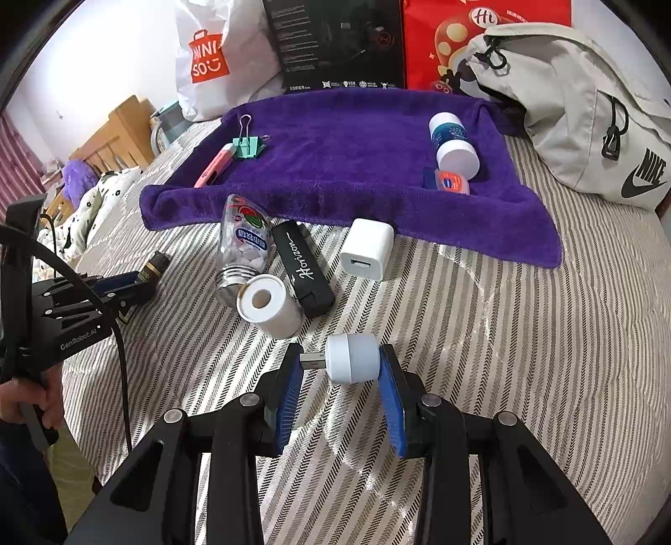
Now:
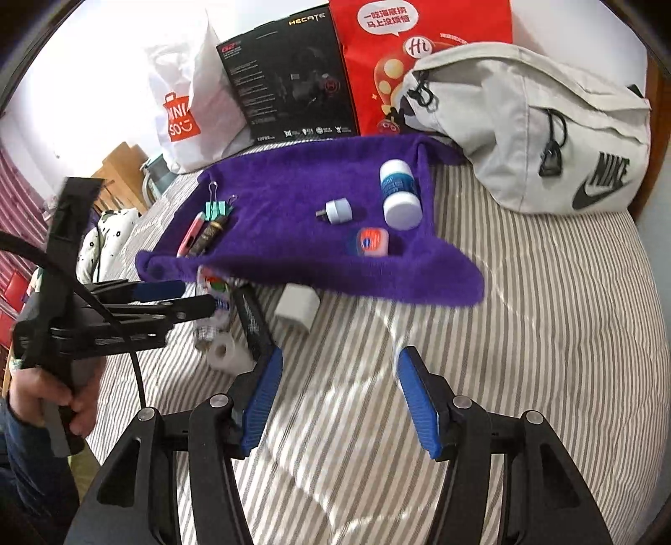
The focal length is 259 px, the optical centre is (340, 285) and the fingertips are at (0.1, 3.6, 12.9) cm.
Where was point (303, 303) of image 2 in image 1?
[377, 241]
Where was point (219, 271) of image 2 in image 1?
[253, 204]
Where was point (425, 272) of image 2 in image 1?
[520, 221]
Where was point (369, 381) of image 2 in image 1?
[461, 343]
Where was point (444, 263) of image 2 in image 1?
[536, 216]
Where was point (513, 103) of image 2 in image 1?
[584, 84]
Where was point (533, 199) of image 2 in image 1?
[592, 177]
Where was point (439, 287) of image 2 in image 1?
[527, 241]
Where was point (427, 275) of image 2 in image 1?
[521, 225]
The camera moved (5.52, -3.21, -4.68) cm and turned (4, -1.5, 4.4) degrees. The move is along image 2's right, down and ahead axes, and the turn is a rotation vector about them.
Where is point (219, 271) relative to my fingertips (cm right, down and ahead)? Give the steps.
Same point in image 1: (253, 204)
Lens distortion: too large to triangulate
Estimated depth ≈ 23.8 cm
Right of the camera ≈ -12.1 cm
Down from the camera ≈ -1.4 cm
Offset = (right, down, depth) − fingertips = (-12.1, -1.4, 23.8) − (0.1, 3.6, 12.9) = (-12.2, -5.0, 10.9) cm
Would the fingertips close on that exact spot? no
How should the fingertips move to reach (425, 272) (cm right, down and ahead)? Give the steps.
Same point in image 1: (520, 221)
Lens distortion: too large to triangulate
Estimated depth ≈ 17.9 cm
Right of the camera ≈ 6.1 cm
Down from the camera ≈ -1.0 cm
Offset = (right, down, depth) − fingertips = (6.1, -1.0, 17.9) − (0.1, 3.6, 12.9) = (6.0, -4.6, 5.0) cm
Would the fingertips close on that exact spot? no
